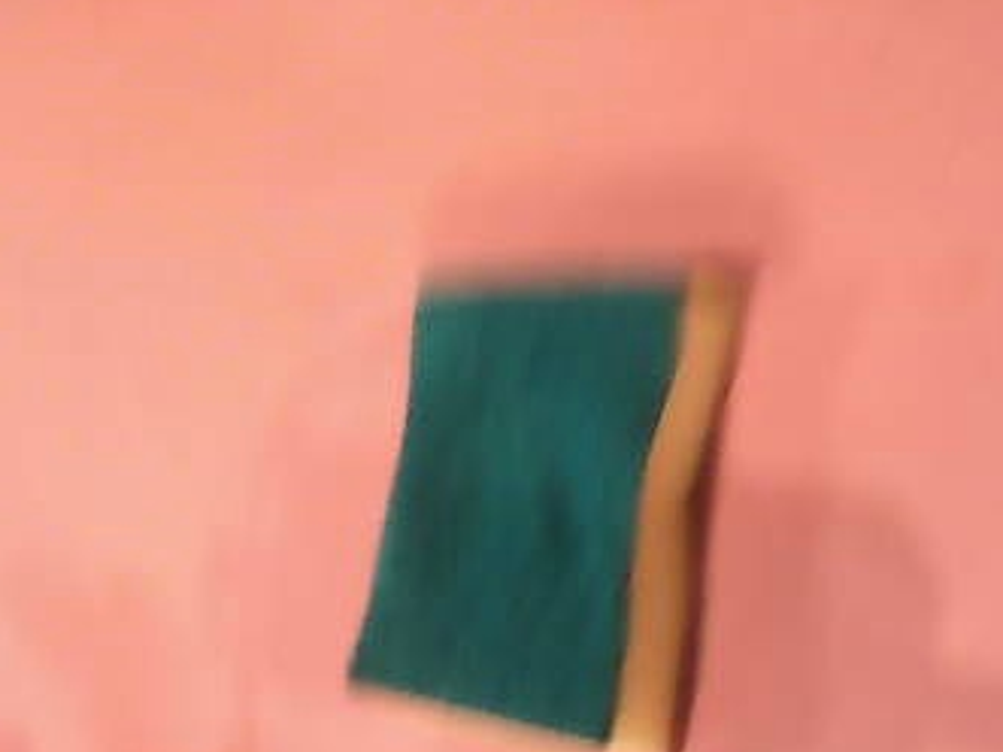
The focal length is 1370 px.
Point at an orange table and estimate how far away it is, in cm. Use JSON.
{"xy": [225, 156], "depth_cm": 44.8}
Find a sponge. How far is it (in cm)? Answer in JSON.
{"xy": [537, 517], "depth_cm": 30.0}
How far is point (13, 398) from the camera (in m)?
0.492
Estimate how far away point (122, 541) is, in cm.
43.3
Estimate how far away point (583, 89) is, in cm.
35.7
